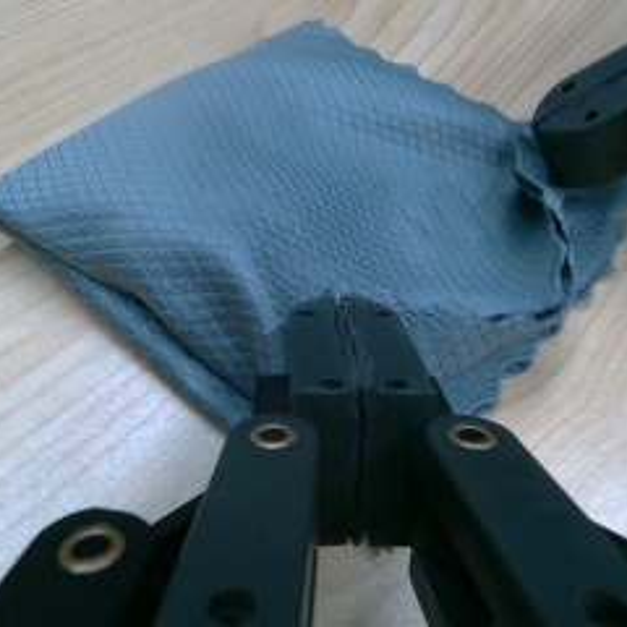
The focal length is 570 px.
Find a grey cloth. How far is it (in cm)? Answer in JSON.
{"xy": [304, 176], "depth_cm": 12.9}
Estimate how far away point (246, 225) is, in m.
0.115
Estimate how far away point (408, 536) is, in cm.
7.9
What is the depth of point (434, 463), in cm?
6.7
